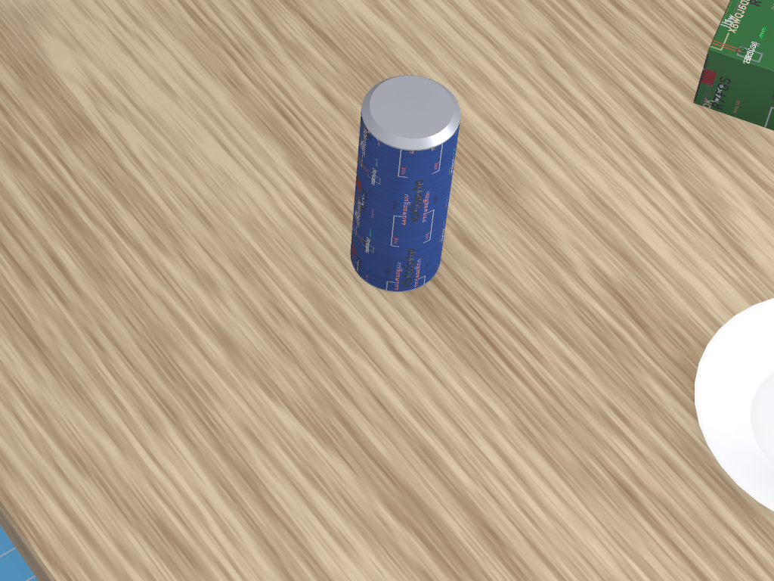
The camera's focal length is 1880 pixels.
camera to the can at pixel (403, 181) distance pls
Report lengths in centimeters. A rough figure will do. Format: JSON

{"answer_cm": 101}

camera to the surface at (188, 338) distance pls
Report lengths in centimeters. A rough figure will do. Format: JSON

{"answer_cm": 106}

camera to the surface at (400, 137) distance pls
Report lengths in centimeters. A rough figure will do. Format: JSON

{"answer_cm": 99}

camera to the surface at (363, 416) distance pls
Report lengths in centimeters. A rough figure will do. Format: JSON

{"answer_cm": 104}

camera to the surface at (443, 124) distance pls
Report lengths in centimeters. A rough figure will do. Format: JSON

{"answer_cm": 99}

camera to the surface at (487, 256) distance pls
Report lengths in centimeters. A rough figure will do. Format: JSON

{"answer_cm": 111}

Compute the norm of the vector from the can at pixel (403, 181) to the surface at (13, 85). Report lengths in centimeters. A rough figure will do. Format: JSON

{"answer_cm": 30}

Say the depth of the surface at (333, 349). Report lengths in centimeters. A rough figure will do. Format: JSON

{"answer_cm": 107}

